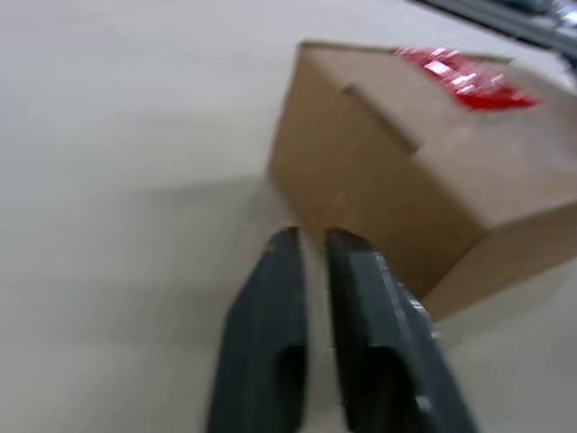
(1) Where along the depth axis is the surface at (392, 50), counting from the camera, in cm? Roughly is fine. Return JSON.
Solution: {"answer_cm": 16}
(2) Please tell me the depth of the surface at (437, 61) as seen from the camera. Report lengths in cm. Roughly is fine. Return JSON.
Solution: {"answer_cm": 16}
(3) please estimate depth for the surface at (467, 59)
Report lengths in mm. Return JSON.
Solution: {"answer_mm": 170}
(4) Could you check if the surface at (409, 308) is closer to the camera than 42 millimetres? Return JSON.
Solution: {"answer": false}
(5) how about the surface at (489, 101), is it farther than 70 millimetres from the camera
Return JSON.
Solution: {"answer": true}
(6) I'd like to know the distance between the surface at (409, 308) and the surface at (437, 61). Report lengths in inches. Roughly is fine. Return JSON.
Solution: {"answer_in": 5}
